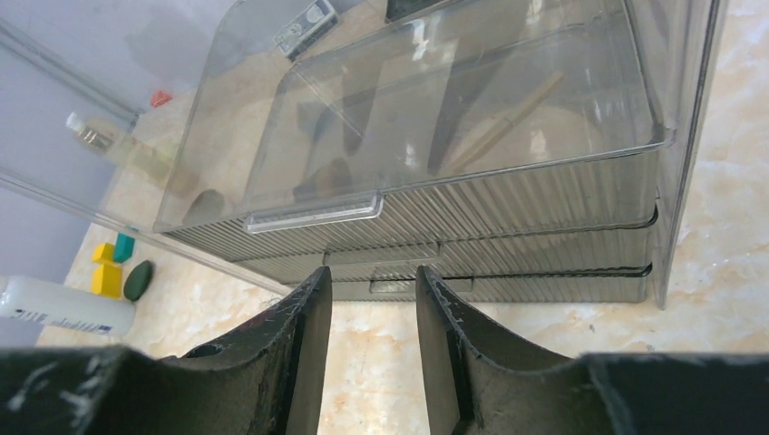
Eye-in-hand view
tool tip to the white bottle at pixel (38, 301) along axis (metres):
0.12
fingertip-to-white bottle at pixel (38, 301) lateral offset (metres):
0.36 to the left
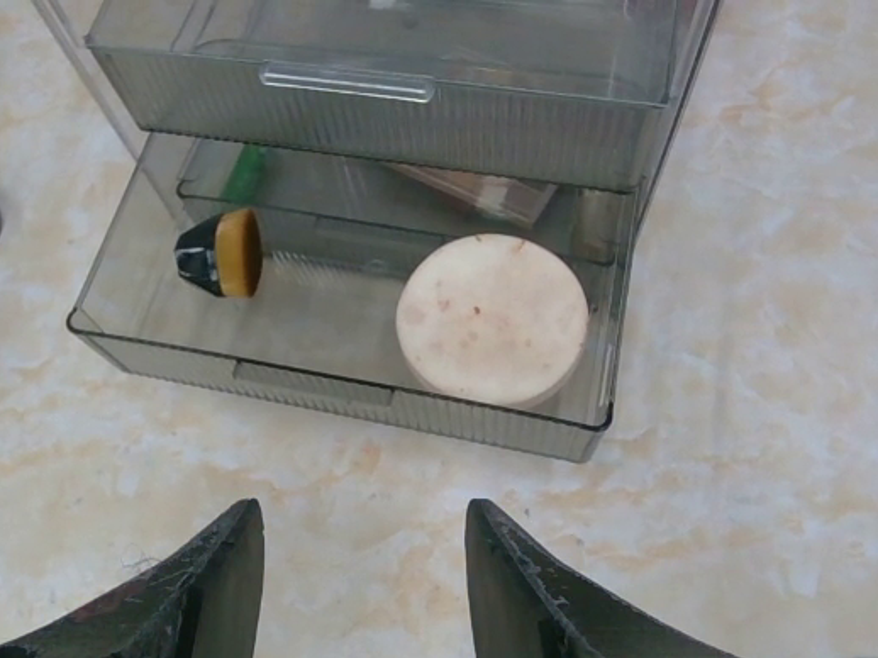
tool tip to the beige round disc at pixel (495, 304) along axis (metres):
0.18
fingertip-to-beige round disc at pixel (495, 304) lateral offset (metres):
0.06 to the right
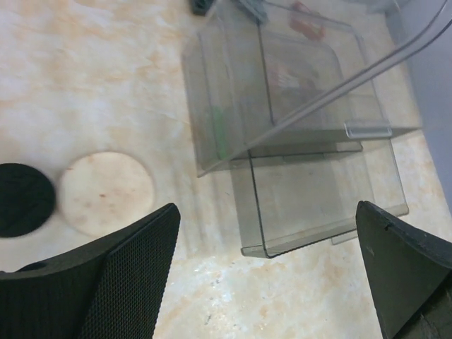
tool tip to the black round compact at pixel (10, 191) along axis (metres):
0.06
fingertip-to-black round compact at pixel (10, 191) lateral offset (metres):
0.21 to the left
